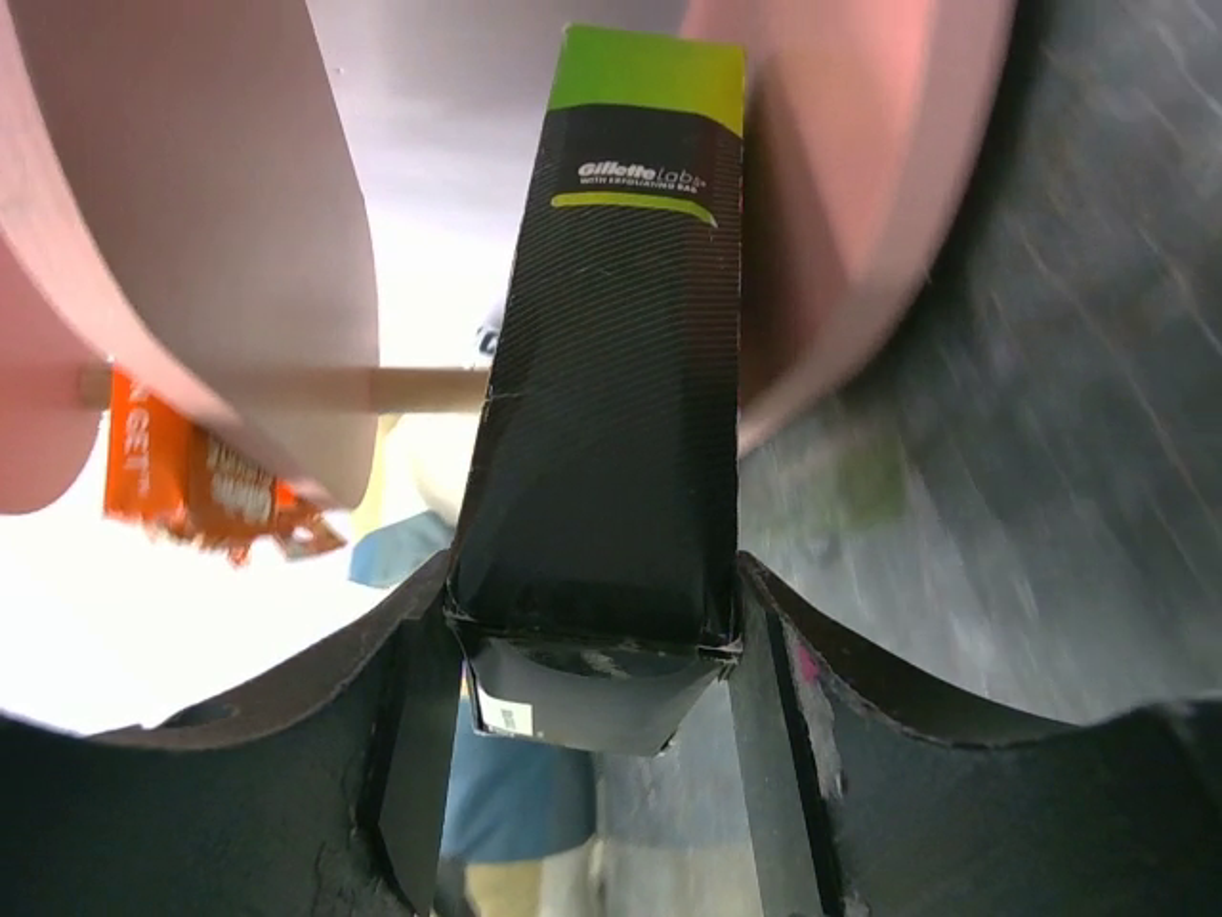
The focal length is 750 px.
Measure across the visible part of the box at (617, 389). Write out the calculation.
Actual size: about 4.7 cm
Edge pixels: (492, 383), (736, 396)
Size in pixels = sqrt((736 - 492)^2 + (396 - 383)^2) = 244 px
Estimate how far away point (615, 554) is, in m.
0.13
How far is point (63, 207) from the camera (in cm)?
13.3
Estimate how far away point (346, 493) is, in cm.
37.9
